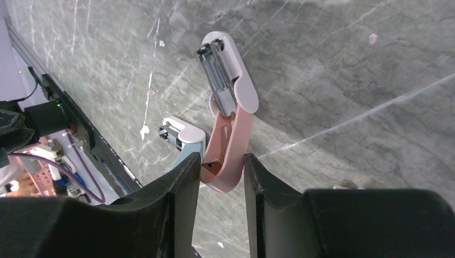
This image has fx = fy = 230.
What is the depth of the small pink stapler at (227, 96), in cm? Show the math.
True size ≈ 10.8 cm
Endpoints: (226, 33), (230, 190)
Size in pixels = √((230 - 226)² + (190 - 33)²) = 157 px
Depth = focal length · true size / size in pixels = 230 · 10.8 / 157 = 15.8 cm
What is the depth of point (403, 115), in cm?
12.1
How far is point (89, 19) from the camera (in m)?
0.297
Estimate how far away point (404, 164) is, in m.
0.129
